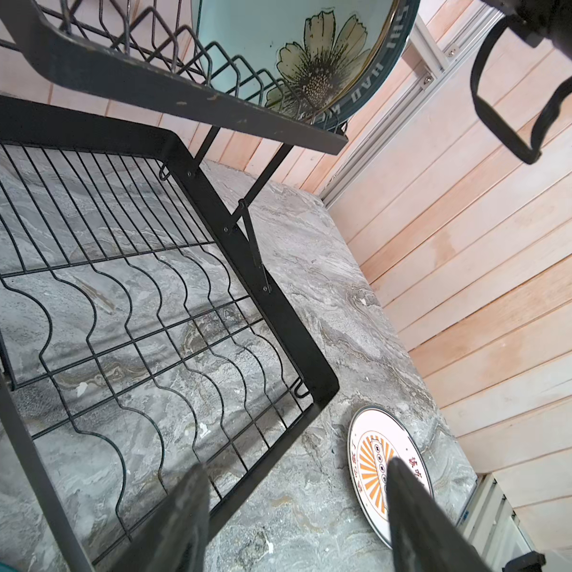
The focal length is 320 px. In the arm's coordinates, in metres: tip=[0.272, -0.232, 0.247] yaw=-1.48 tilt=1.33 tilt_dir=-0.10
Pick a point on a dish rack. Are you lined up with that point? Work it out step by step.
Dish rack: pixel (152, 364)
Spot straight below the gripper: below the picture
Error right in the picture ≈ -0.011 m
Error up in the picture ≈ 0.161 m
Picture right, in the arm's axes = (cos(yaw), sin(yaw)) = (cos(-1.48), sin(-1.48)) = (0.091, -0.996)
Picture up, in the arm's axes = (-sin(yaw), cos(yaw)) = (0.996, 0.091)
Move = error right * picture right + error up * picture up = -0.011 * (0.091, -0.996) + 0.161 * (0.996, 0.091) = (0.159, 0.026) m
Target = tip + move = (0.272, -0.232) + (0.159, 0.026) = (0.431, -0.206) m
Distance to move = sqrt(0.159^2 + 0.026^2) = 0.161 m
Lined up (within 0.02 m)? 0.161 >= 0.02, so no
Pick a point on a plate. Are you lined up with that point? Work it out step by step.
Plate: pixel (378, 435)
Spot straight below the gripper: below the picture
Error right in the picture ≈ 0.338 m
Error up in the picture ≈ 0.181 m
Picture right, in the arm's axes = (cos(yaw), sin(yaw)) = (cos(-1.48), sin(-1.48)) = (0.091, -0.996)
Picture up, in the arm's axes = (-sin(yaw), cos(yaw)) = (0.996, 0.091)
Move = error right * picture right + error up * picture up = 0.338 * (0.091, -0.996) + 0.181 * (0.996, 0.091) = (0.211, -0.320) m
Target = tip + move = (0.272, -0.232) + (0.211, -0.320) = (0.483, -0.552) m
Distance to move = sqrt(0.211^2 + (-0.320)^2) = 0.383 m
Lined up (within 0.02 m)? 0.383 >= 0.02, so no
